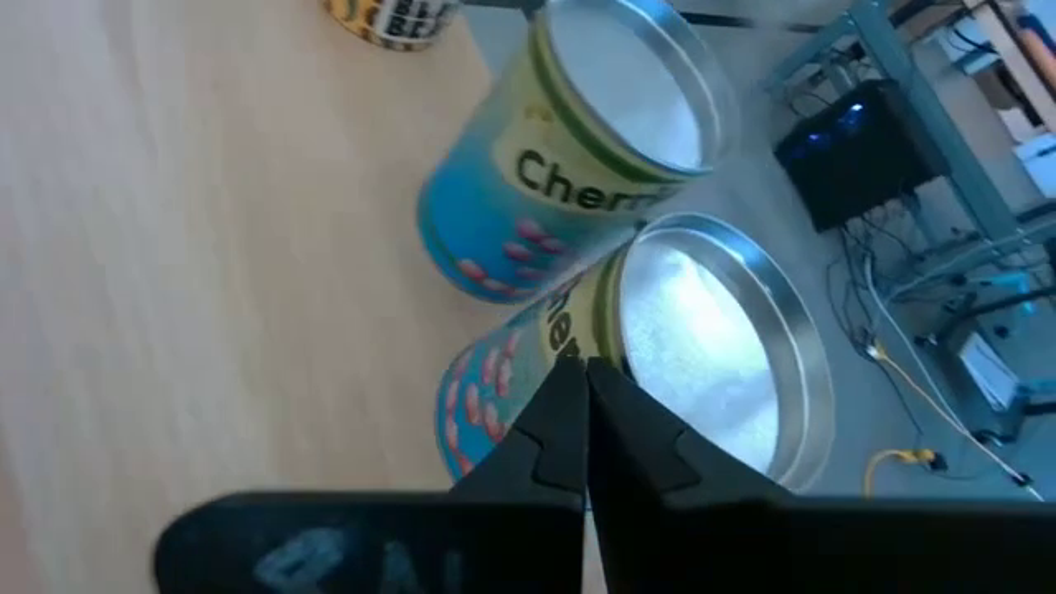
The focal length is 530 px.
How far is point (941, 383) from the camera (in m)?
2.55
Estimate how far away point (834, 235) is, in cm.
262.0
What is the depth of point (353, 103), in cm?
21.1
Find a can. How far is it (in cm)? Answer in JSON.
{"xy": [603, 124], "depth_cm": 12.9}
